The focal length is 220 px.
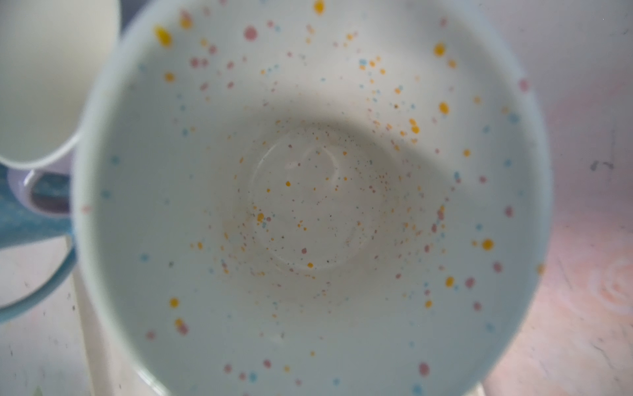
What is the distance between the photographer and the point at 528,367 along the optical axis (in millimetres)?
119

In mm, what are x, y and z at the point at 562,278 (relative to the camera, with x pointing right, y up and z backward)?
(129, -36, -117)

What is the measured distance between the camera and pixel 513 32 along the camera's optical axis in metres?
0.13

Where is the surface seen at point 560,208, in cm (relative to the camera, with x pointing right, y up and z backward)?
(13.0, -0.2, -11.9)

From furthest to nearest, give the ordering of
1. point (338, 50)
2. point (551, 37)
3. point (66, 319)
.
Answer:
point (66, 319) → point (551, 37) → point (338, 50)

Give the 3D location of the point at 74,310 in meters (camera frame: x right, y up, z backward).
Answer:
(-0.234, -0.093, -0.211)

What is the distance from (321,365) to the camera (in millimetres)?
60

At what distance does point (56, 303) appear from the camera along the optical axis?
0.712 ft

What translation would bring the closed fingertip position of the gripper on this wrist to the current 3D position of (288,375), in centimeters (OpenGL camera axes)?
(-0.9, 1.0, 3.8)

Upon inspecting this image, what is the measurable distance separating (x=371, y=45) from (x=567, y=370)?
177 mm

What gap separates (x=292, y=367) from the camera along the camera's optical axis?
0.06 meters

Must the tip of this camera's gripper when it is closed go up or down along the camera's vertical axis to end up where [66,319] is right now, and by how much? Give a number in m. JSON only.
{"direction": "down", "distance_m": 0.051}

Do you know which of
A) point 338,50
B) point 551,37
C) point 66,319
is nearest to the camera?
point 338,50

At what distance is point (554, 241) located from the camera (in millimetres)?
119

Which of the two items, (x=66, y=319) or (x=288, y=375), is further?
(x=66, y=319)

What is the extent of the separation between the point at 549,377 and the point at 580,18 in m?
0.18

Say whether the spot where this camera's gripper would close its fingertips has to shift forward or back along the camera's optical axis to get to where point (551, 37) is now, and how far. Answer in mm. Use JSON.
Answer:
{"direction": "forward", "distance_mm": 27}

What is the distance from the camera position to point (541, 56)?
12.3 centimetres

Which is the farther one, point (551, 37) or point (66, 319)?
point (66, 319)

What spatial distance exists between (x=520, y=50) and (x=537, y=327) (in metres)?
0.14

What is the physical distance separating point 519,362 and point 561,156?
0.11 meters

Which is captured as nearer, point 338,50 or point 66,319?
point 338,50

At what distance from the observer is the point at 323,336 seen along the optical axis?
69mm

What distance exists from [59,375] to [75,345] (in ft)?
0.12

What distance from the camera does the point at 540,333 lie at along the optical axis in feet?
0.39

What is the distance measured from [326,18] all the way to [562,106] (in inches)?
5.97

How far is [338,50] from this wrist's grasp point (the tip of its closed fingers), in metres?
0.10
